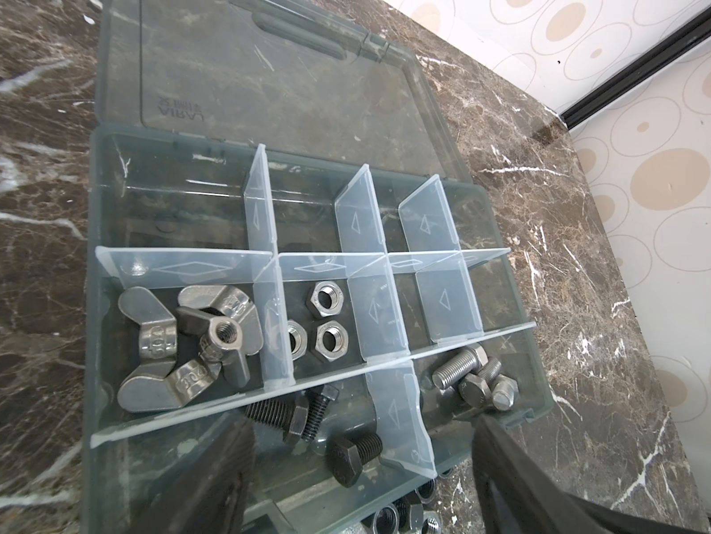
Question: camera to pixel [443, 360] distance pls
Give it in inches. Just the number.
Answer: 10.4

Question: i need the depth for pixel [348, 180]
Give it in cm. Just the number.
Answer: 22.4

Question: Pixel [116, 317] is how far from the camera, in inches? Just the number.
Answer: 5.8

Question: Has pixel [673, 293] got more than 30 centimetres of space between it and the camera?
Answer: Yes

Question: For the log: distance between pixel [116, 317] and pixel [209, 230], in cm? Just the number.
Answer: 7.2

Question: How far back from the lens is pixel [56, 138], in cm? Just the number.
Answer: 17.6

